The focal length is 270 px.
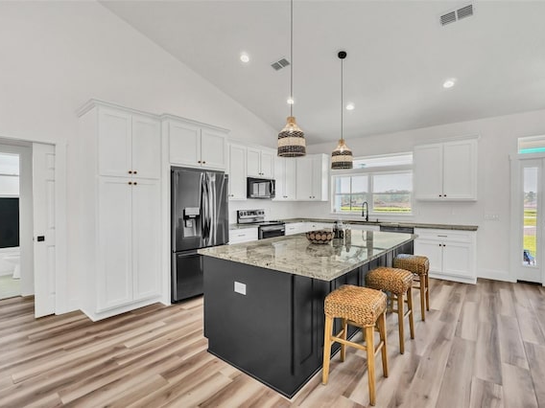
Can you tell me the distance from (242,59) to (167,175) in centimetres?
215

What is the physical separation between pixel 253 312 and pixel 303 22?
3417mm

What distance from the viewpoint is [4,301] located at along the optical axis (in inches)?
149

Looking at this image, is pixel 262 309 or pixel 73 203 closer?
pixel 262 309

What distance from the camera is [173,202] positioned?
143 inches

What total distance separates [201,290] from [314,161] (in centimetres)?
382

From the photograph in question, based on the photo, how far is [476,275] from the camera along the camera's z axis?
451 cm

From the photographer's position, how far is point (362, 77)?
4.12 m

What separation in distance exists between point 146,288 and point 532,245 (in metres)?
5.97

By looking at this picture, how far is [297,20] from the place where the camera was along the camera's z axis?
3380 millimetres

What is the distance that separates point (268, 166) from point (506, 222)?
4.35m

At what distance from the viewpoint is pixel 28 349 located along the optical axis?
2.60 meters

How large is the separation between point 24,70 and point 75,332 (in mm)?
3020

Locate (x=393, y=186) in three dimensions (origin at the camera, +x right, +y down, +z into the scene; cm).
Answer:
(254, -37, 561)

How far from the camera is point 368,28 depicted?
3290mm

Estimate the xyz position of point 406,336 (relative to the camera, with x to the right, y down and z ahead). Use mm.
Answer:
(1377, 1367, 2759)

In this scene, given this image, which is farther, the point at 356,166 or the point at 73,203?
the point at 356,166

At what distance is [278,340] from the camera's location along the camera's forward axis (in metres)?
1.97

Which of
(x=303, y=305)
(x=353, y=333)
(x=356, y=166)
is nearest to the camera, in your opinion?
(x=303, y=305)

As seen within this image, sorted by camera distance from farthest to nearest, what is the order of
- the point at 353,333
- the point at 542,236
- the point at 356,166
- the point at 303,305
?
the point at 356,166 → the point at 542,236 → the point at 353,333 → the point at 303,305

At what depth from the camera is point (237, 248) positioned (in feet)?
8.23

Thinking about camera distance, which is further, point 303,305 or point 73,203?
point 73,203

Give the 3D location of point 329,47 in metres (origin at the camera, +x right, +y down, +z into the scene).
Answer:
(0.78, -2.14, 3.69)
